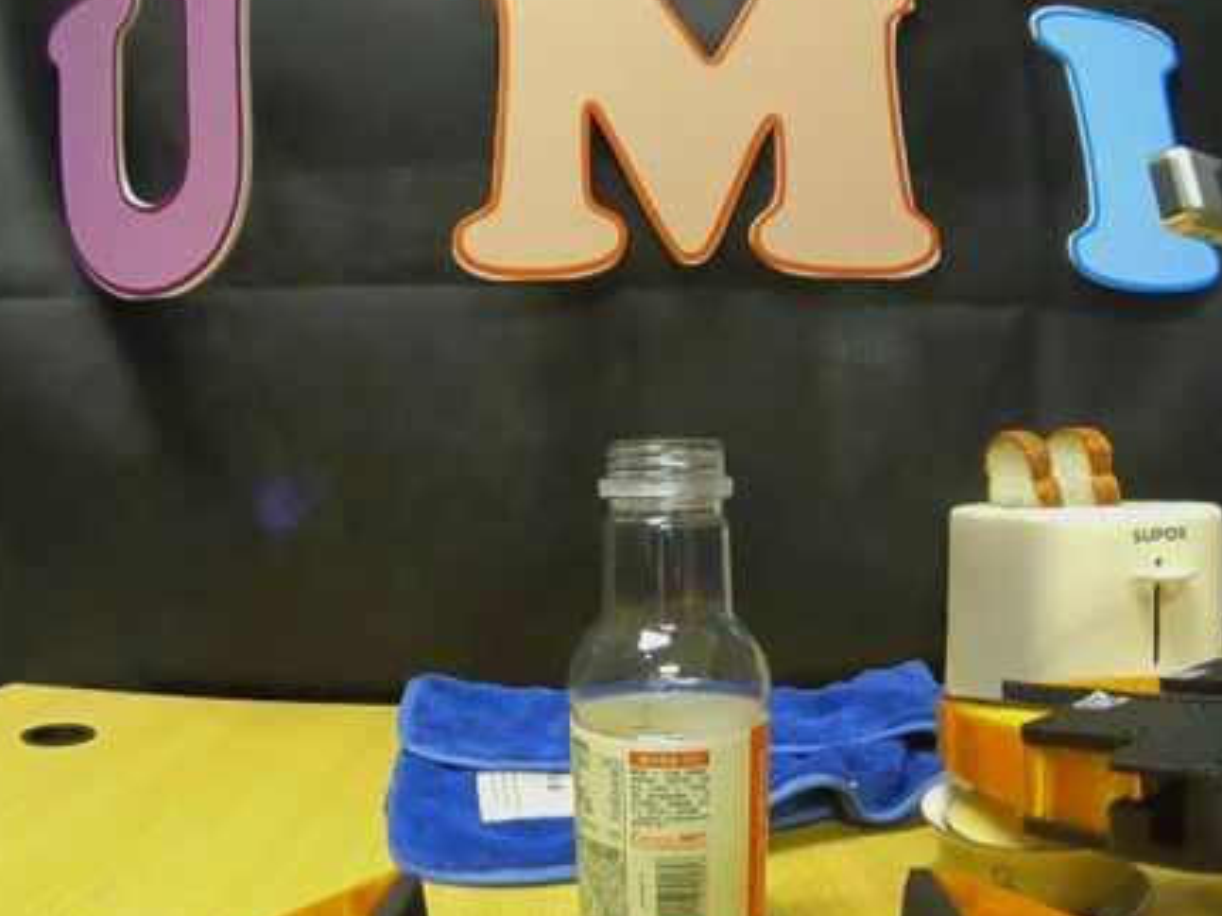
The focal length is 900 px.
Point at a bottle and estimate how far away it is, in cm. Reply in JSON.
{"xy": [667, 665], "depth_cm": 27.0}
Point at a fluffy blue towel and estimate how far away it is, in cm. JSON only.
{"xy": [477, 798], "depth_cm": 45.7}
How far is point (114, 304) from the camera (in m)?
0.629
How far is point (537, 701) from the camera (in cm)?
58.3
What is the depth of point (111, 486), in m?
0.646
